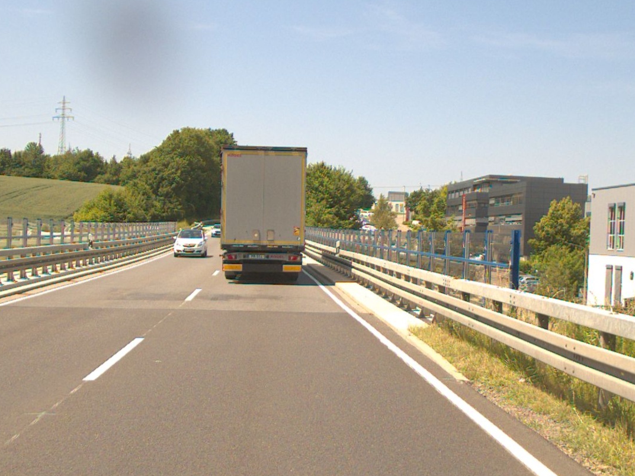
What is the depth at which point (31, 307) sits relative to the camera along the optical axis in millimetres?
19082

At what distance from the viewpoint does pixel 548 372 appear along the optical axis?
9884mm

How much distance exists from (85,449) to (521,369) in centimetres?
534

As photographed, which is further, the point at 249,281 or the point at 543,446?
the point at 249,281

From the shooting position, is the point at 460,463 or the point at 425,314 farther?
the point at 425,314

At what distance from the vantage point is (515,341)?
34.1 feet

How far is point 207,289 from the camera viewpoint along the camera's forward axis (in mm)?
25831

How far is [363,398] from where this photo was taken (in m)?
9.22

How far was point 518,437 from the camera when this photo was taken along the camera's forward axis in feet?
24.3

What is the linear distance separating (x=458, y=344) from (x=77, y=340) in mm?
5370

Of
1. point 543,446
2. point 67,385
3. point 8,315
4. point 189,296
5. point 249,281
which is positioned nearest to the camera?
point 543,446

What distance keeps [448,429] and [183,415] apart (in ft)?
7.38

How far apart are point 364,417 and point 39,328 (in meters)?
8.58

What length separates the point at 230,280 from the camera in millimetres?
30580

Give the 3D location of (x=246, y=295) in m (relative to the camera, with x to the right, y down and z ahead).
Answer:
(-1.78, 1.39, 24.00)

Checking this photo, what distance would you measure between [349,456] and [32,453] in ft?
7.27

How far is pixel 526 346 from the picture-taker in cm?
995

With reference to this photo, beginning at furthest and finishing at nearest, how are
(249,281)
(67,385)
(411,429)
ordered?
1. (249,281)
2. (67,385)
3. (411,429)

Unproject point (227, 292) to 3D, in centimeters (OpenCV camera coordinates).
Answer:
(-233, 136, 2483)

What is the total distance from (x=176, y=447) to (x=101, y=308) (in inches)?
500

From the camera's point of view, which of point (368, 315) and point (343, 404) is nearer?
point (343, 404)

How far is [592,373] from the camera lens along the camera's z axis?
7.99 m

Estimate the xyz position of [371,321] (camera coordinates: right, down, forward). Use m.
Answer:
(0.98, 1.45, 17.51)
